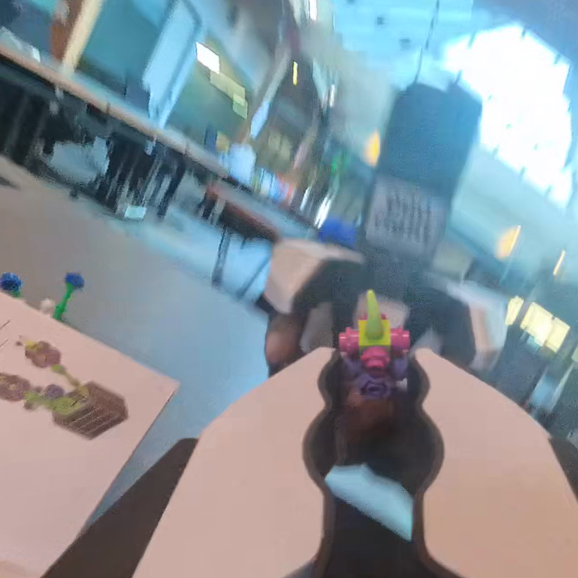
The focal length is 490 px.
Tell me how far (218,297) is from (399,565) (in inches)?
21.20

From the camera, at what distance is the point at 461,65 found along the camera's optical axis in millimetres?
4741

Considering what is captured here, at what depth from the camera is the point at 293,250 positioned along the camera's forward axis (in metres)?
0.17

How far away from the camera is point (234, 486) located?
0.267 ft

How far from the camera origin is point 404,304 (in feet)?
0.75

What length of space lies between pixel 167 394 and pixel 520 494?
203 millimetres

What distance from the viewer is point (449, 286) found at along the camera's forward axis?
201 mm

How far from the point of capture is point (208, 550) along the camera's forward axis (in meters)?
0.07

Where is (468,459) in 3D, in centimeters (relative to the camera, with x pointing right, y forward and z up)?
(3.2, 8.0, -3.1)

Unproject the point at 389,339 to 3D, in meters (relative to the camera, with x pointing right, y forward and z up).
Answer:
(0.026, 0.123, -0.014)

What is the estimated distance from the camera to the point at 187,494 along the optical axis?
81mm

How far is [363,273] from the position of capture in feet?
0.73

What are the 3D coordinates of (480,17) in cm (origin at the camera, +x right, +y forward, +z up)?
(164.2, 439.6, 217.7)

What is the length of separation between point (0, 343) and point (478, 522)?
0.745 ft

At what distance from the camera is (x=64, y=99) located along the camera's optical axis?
2.99 metres
